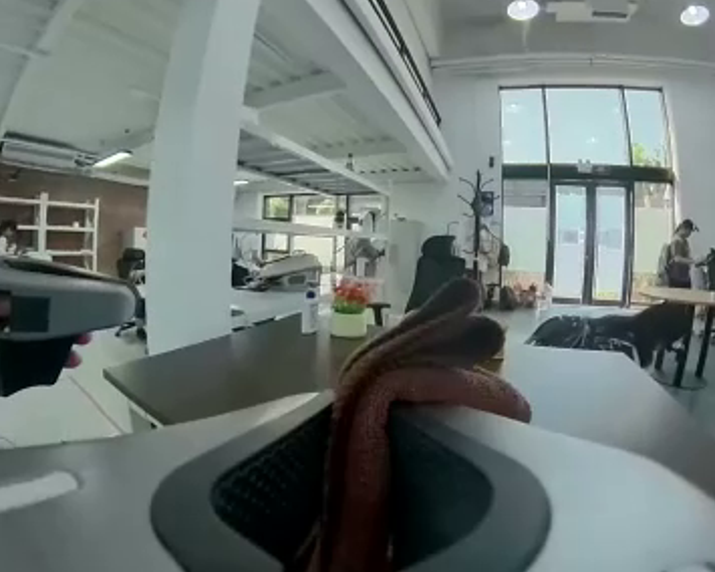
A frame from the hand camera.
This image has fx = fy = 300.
1. What's the z-distance of the table near 230,367 from the camera? Roughly is fine. Reply in plain English.
Around 0.7m.
2. Tell me the distance between the camera and the cloth near 381,446. Roughly is fine. Reply in plain English.
Estimated at 0.1m.
3. What's the range from the camera to the spot at pixel 365,83? Roughly is fine. Reply in plain English.
2.1m.
4. Tell me how far it is between the cloth near 381,446 and the table near 230,367. Roughly is fine. Reply in plain English.
0.7m
5. Is the spot at pixel 299,438 in excess of 0.2m from the lens? Answer yes or no.
No
